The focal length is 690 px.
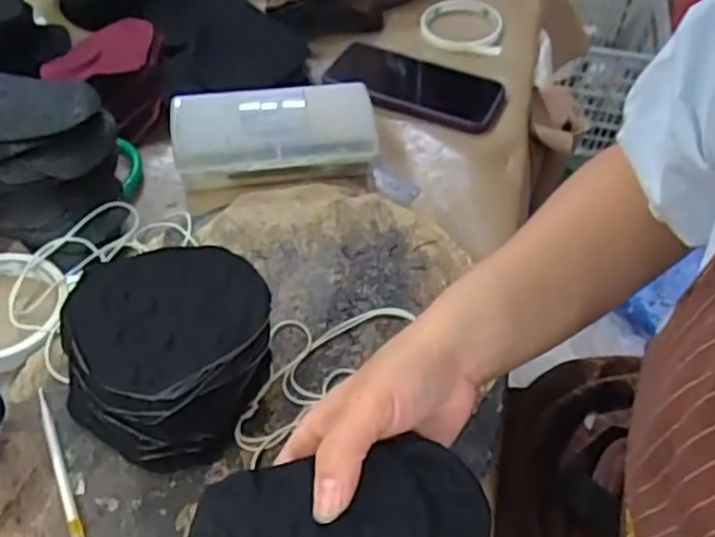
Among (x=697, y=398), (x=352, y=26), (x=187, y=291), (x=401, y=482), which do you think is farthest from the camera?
(x=352, y=26)

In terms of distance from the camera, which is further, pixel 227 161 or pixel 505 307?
pixel 227 161

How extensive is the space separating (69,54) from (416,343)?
462 millimetres

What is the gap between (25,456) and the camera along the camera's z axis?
1.323ft

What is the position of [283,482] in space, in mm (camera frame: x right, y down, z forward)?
(-34, 97, 314)

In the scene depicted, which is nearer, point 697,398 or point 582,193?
point 697,398

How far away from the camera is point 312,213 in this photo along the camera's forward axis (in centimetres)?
54.2

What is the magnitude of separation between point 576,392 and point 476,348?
0.213m

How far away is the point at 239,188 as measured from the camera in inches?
22.74

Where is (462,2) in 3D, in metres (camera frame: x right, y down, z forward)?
(0.114, -0.288, 0.754)

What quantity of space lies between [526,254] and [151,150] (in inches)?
13.79

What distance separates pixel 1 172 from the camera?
479 millimetres

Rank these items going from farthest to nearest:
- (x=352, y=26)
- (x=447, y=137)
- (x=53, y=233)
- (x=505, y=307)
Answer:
(x=352, y=26), (x=447, y=137), (x=53, y=233), (x=505, y=307)

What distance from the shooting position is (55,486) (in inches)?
15.38

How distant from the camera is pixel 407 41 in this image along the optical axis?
0.713m

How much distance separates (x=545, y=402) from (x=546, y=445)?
34mm

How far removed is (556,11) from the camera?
80.2 centimetres

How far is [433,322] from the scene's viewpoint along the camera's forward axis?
1.180 feet

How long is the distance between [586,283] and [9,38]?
52.4 cm

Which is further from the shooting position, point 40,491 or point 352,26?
point 352,26

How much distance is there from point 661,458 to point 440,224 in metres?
0.268

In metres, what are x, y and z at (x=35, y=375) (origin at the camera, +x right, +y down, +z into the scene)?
(-0.198, 0.066, 0.435)

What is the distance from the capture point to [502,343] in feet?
1.215
